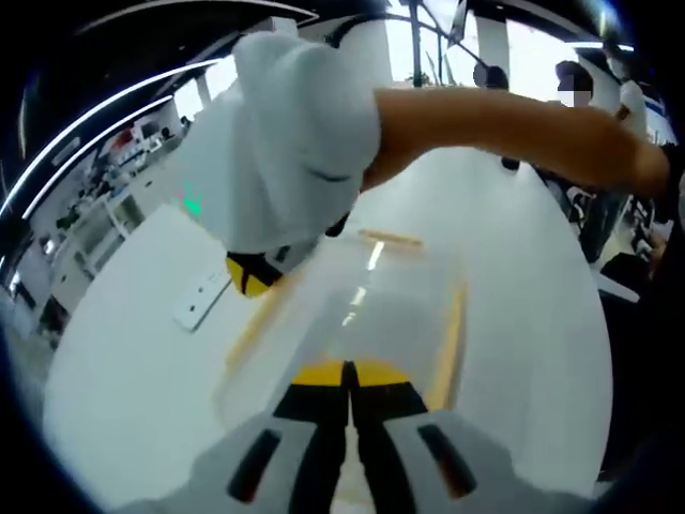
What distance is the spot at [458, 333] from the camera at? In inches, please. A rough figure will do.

8 inches

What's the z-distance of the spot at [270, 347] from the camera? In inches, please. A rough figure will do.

9 inches

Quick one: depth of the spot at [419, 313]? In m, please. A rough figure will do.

0.23 meters

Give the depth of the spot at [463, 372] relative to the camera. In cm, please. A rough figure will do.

17 centimeters

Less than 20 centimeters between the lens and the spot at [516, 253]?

no

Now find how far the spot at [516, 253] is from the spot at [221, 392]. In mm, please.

424 millimeters

